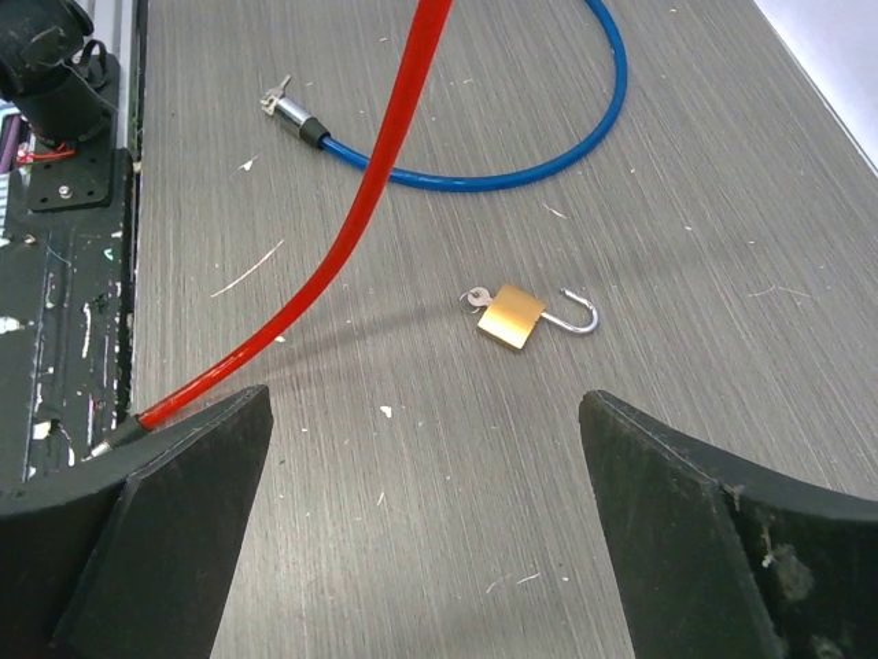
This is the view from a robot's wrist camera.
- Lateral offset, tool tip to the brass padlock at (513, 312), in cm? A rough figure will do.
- right 7 cm
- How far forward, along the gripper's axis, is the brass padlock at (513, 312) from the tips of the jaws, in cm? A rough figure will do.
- 21 cm
